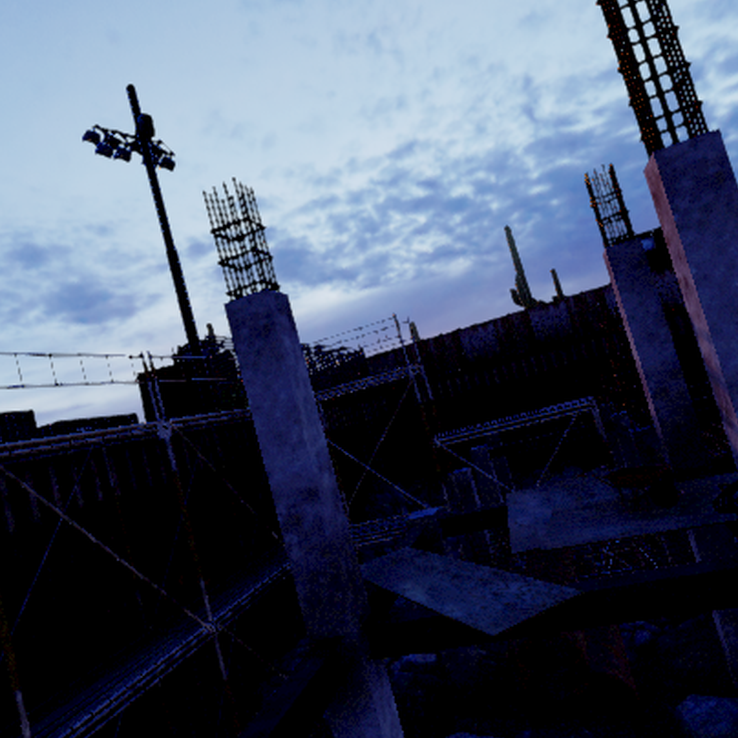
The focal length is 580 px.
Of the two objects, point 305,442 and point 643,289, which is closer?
point 305,442

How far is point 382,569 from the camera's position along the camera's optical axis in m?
9.02

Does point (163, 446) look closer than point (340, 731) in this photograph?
No

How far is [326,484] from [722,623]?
25.7 feet

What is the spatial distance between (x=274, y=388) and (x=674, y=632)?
42.7ft

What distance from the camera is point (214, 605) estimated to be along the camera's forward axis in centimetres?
1234

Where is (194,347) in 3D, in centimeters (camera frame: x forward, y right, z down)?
(1849, -549, -65)

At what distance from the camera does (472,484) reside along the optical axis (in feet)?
53.7

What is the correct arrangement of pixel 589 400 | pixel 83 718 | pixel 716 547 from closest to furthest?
pixel 83 718, pixel 716 547, pixel 589 400

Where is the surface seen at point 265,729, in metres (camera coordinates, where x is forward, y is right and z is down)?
(5.04, -0.89, 3.11)

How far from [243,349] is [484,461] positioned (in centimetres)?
1550

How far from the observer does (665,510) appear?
785 cm

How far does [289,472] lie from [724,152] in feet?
18.5

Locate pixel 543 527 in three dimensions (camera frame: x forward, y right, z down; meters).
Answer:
(8.91, 2.67, 2.42)

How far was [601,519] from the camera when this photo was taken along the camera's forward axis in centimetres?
823

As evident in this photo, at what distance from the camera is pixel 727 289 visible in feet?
18.4

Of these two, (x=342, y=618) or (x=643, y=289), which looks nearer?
(x=342, y=618)

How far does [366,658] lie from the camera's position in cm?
679

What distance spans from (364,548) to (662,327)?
15.1 metres

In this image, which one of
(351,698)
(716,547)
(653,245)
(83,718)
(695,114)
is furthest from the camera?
(653,245)

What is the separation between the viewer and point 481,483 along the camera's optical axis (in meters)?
21.1

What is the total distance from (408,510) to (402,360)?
35.8 ft

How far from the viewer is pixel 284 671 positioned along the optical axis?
49.1ft
